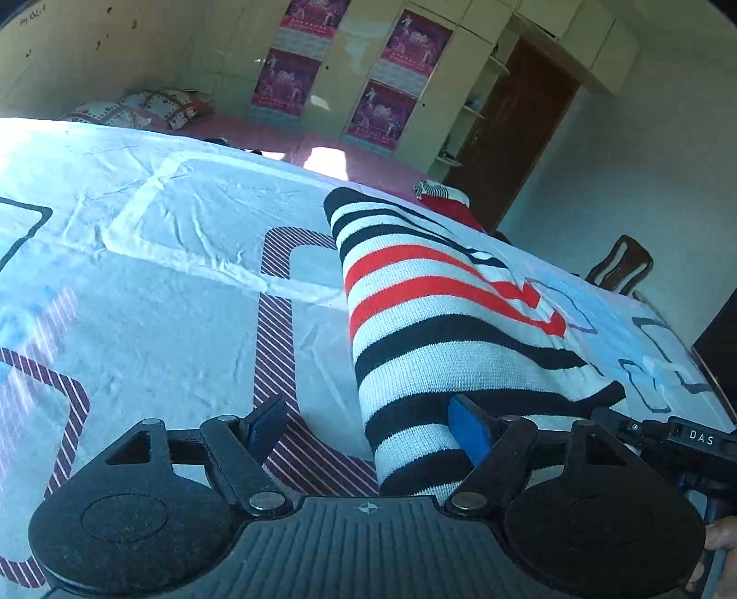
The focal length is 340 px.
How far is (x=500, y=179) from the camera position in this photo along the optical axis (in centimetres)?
316.1

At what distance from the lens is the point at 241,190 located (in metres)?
0.337

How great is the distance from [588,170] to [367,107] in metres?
2.037

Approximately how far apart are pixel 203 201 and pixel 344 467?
0.896 ft

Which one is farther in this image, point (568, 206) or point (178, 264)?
point (568, 206)

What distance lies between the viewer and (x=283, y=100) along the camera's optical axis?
2.069 metres

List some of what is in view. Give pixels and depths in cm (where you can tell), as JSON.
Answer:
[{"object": "striped sweater", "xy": [441, 322]}, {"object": "bedsheet", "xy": [161, 300], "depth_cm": 18.5}]

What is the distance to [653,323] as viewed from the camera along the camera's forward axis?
68.0cm

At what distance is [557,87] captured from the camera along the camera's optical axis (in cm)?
244.6

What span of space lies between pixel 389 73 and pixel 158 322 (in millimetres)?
2560

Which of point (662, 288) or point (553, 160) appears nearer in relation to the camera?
point (662, 288)

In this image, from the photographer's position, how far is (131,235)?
0.707 feet

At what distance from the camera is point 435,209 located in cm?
133.8

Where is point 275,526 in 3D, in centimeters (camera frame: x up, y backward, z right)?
(-3.8, -5.3, -1.7)

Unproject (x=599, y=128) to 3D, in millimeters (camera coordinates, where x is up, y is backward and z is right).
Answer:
(1756, -2316, 2129)

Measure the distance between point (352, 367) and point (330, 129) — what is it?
251.4 cm

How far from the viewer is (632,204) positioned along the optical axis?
2.027 metres
